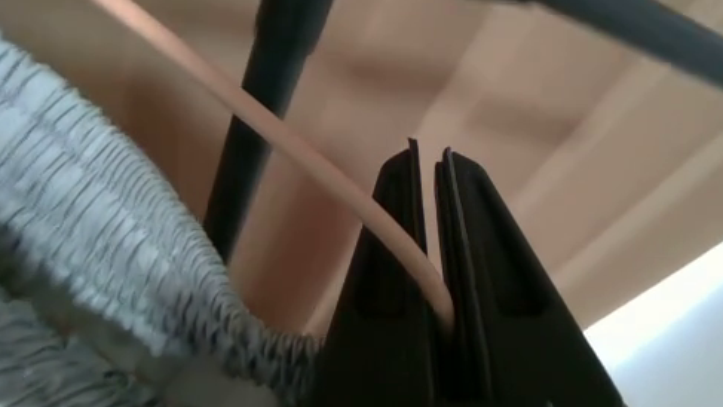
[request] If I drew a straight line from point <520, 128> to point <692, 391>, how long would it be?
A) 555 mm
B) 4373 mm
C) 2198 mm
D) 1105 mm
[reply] A) 555 mm
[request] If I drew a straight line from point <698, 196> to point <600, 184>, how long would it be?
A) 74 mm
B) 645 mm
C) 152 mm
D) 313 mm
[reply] C) 152 mm
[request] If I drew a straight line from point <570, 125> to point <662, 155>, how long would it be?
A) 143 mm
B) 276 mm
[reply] A) 143 mm
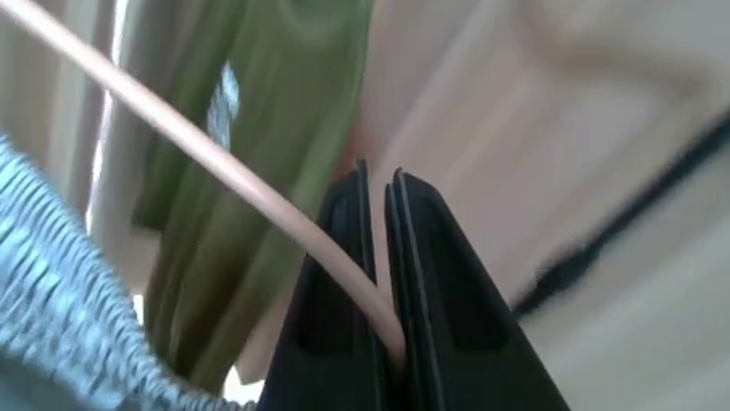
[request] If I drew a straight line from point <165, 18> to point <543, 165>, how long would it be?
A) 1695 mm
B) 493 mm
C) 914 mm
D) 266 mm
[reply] B) 493 mm
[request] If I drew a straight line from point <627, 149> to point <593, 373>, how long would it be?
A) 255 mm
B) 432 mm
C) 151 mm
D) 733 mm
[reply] B) 432 mm
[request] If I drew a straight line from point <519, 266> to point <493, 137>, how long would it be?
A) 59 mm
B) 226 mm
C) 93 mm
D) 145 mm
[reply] B) 226 mm
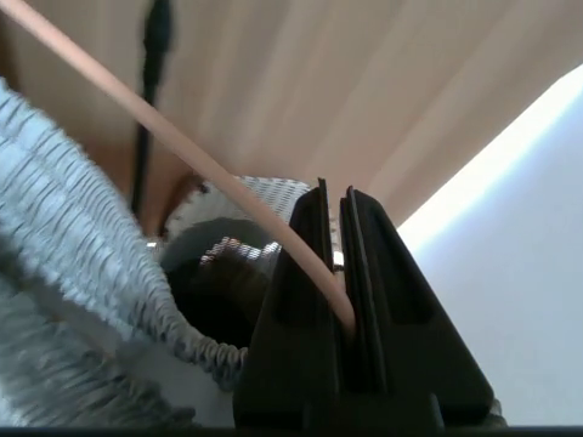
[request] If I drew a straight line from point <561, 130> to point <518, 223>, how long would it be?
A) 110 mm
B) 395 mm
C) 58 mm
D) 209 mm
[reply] D) 209 mm
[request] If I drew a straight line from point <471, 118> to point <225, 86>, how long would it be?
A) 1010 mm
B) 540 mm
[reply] B) 540 mm
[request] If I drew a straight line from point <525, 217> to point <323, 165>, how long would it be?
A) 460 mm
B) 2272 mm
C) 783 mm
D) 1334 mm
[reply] A) 460 mm
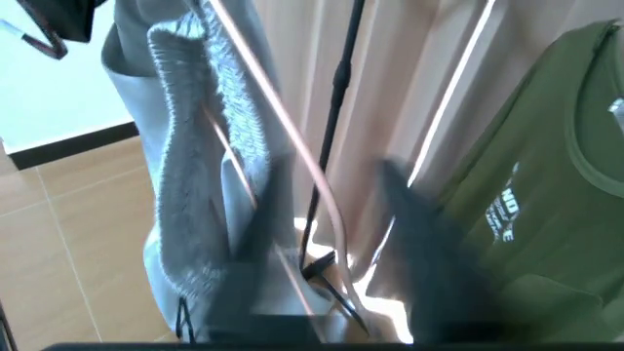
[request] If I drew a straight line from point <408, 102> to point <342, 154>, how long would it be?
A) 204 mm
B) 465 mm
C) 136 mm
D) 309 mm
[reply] D) 309 mm
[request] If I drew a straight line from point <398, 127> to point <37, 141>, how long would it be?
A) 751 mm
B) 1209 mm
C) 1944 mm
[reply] C) 1944 mm
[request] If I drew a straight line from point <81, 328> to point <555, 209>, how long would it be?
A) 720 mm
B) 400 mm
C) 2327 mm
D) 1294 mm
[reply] D) 1294 mm
